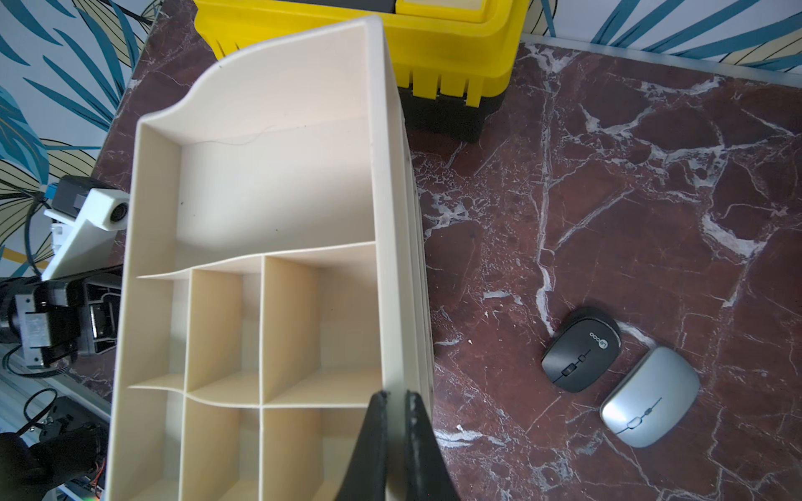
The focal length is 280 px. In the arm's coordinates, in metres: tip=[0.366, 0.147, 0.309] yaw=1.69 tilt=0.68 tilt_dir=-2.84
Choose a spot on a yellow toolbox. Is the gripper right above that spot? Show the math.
Yellow toolbox: pixel (434, 43)
Going straight down, the gripper lands at: (427, 332)
Error right in the image ≈ 0.017 m
Error up in the image ≈ 0.246 m
Image right, in the arm's axes = (cos(yaw), sin(yaw)) = (cos(1.69), sin(1.69)) = (-0.119, 0.993)
Image up, in the arm's axes = (-sin(yaw), cos(yaw)) = (-0.993, -0.119)
Move = error right × image right + error up × image up = 0.017 × (-0.119, 0.993) + 0.246 × (-0.993, -0.119) = (-0.246, -0.012) m
Target = tip + move = (0.366, 0.147) + (-0.246, -0.012) = (0.120, 0.135) m
Distance to move = √((-0.246)² + (-0.012)²) = 0.246 m
Lined up (within 0.02 m)? 0.246 ≥ 0.02, so no
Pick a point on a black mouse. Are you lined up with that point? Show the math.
Black mouse: pixel (582, 348)
Going straight down, the gripper lands at: (427, 332)
Error right in the image ≈ 0.178 m
Error up in the image ≈ -0.010 m
Image right, in the arm's axes = (cos(yaw), sin(yaw)) = (cos(1.69), sin(1.69)) = (-0.119, 0.993)
Image up, in the arm's axes = (-sin(yaw), cos(yaw)) = (-0.993, -0.119)
Move = error right × image right + error up × image up = 0.178 × (-0.119, 0.993) + (-0.010) × (-0.993, -0.119) = (-0.011, 0.178) m
Target = tip + move = (0.366, 0.147) + (-0.011, 0.178) = (0.355, 0.325) m
Distance to move = √((-0.011)² + 0.178²) = 0.178 m
Lined up (within 0.02 m)? 0.178 ≥ 0.02, so no
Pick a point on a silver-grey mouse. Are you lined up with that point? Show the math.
Silver-grey mouse: pixel (648, 396)
Going straight down, the gripper lands at: (427, 332)
Error right in the image ≈ 0.244 m
Error up in the image ≈ -0.057 m
Image right, in the arm's axes = (cos(yaw), sin(yaw)) = (cos(1.69), sin(1.69)) = (-0.119, 0.993)
Image up, in the arm's axes = (-sin(yaw), cos(yaw)) = (-0.993, -0.119)
Move = error right × image right + error up × image up = 0.244 × (-0.119, 0.993) + (-0.057) × (-0.993, -0.119) = (0.028, 0.249) m
Target = tip + move = (0.366, 0.147) + (0.028, 0.249) = (0.394, 0.396) m
Distance to move = √(0.028² + 0.249²) = 0.251 m
Lined up (within 0.02 m)? 0.251 ≥ 0.02, so no
